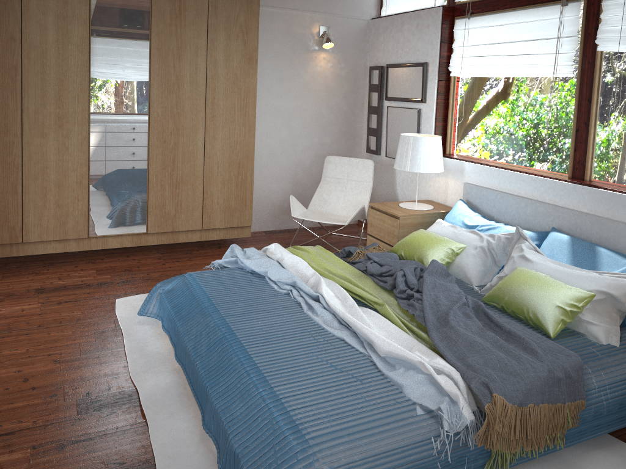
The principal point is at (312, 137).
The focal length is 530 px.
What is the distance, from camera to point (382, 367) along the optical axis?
2.14 m

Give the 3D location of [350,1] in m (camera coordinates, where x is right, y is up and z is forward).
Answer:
(0.39, 1.41, 5.50)

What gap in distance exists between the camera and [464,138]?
4502mm

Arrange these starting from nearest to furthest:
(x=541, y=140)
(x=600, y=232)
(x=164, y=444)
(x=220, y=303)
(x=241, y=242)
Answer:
(x=164, y=444) < (x=220, y=303) < (x=600, y=232) < (x=541, y=140) < (x=241, y=242)

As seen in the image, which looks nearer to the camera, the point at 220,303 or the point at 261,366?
the point at 261,366

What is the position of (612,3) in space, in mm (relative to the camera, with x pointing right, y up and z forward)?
(1839, 825, 3271)

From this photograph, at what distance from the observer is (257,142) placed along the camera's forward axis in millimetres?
5217

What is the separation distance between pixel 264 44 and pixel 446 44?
171cm

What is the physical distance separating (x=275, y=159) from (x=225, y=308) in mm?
2696

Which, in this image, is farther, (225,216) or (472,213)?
(225,216)

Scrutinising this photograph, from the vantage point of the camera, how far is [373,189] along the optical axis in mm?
5525

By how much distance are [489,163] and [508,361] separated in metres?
2.33

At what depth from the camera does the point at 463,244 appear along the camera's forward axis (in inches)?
135

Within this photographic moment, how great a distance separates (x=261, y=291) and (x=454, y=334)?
115cm

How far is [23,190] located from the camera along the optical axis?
385 centimetres

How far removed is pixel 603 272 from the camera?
2.78 meters

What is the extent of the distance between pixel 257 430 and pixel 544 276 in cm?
169

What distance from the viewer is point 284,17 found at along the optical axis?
5.21m

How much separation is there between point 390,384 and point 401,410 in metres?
0.17

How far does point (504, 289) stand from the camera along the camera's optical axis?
2.80 metres

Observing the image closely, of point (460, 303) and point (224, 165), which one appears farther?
point (224, 165)

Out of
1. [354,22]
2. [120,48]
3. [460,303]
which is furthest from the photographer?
[354,22]

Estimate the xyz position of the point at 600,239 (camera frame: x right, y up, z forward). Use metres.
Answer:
(1.71, -0.61, 3.18)
